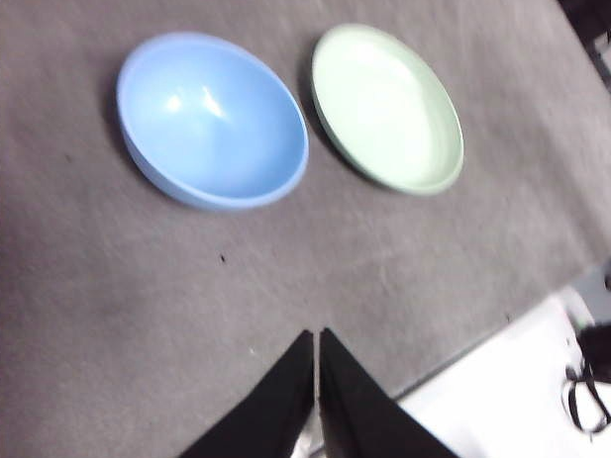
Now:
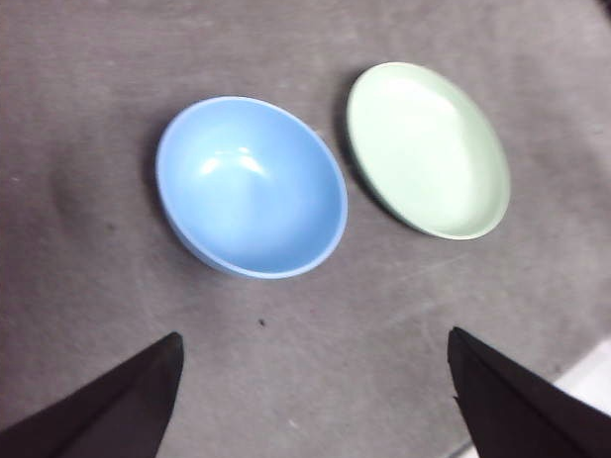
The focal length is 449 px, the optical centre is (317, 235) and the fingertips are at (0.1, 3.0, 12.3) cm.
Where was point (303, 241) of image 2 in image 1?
[265, 179]
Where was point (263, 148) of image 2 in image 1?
[226, 91]
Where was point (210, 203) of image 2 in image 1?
[172, 139]
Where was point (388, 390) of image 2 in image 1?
[347, 326]
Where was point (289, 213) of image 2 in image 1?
[252, 154]
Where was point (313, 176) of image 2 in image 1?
[275, 117]
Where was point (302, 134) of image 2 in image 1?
[264, 76]
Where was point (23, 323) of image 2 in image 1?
out of view
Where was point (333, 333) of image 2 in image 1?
[294, 273]
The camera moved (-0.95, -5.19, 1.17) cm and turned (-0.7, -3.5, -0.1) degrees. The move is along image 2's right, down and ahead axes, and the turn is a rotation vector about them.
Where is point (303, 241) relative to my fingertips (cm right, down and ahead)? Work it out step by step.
In image 1: (265, 179)
Lens distortion: small
With the camera's turn undone = (265, 179) rotated by (0.7, 3.5, 0.1) degrees = (293, 174)
Parallax in y = 174 - 241 = -67 px
Pixels from centre = 174 - 235 = -61 px
Depth = (focal length * move down - pixels from centre * move ahead) / parallax = (449 * (-5.19) - (-61) * 1.17) / (-67) = (-2330.31 - (-71.37)) / (-67) = -2258.94 / (-67) = 33.7 cm
Right of the camera = (x - centre x) * depth / focal length = (303 - 317) * 33.7 / 449 = -1.1 cm
Down from the camera = (y - centre y) * depth / focal length = (241 - 235) * 33.7 / 449 = 0.5 cm
Offset = (right, down, depth) - fingertips = (-1.1, 0.5, 33.7) - (0.1, 3.0, 12.3) = (-1.2, -2.5, 21.4) cm
If I closed now, would that point be between the fingertips? no
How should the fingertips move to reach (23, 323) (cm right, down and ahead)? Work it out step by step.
In image 1: out of view, so can't triangulate
Estimated depth ≈ 26.5 cm
Right of the camera ≈ -17.2 cm
Down from the camera ≈ 5.2 cm
Offset = (right, down, depth) - fingertips = (-17.2, 5.2, 26.5) - (0.1, 3.0, 12.3) = (-17.3, 2.2, 14.2) cm
If I closed now, would that point be between the fingertips? no
